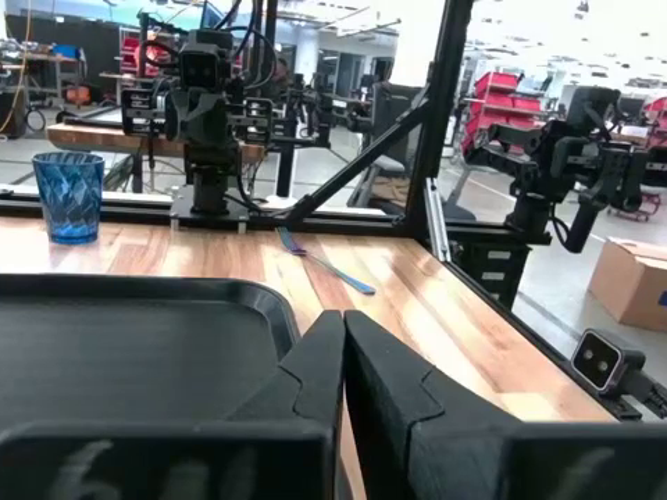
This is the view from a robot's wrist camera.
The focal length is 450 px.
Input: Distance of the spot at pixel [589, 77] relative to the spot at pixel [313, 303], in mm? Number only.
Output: 5328
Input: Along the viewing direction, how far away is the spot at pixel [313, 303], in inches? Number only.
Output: 20.9
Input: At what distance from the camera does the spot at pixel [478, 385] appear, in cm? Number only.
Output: 42.4
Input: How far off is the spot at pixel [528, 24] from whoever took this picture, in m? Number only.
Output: 4.614
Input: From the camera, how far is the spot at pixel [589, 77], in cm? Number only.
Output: 477.0
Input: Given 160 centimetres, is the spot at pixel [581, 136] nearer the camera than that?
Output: yes
